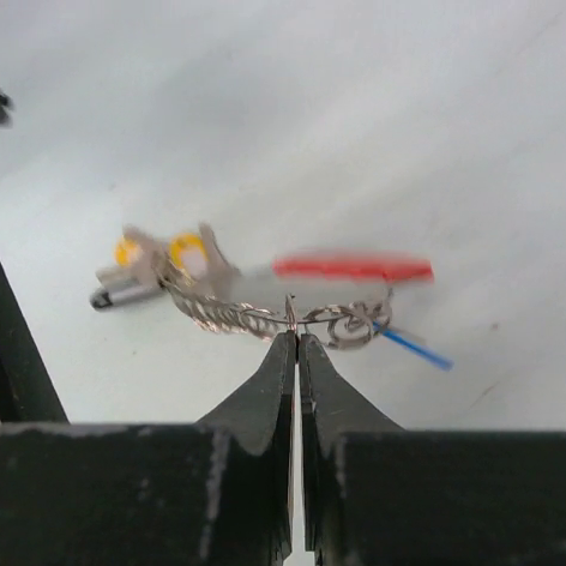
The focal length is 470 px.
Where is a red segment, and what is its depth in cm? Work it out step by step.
Pixel: (372, 266)
Edge pixels: (272, 268), (432, 268)
Apparent span = 432 - 272 = 160 px
True span: about 9.8 cm
Depth = focal length * true span / apparent span = 470 * 9.8 / 160 = 28.8 cm
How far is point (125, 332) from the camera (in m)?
0.302
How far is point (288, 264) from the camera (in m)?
0.297
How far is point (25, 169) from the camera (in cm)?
34.7
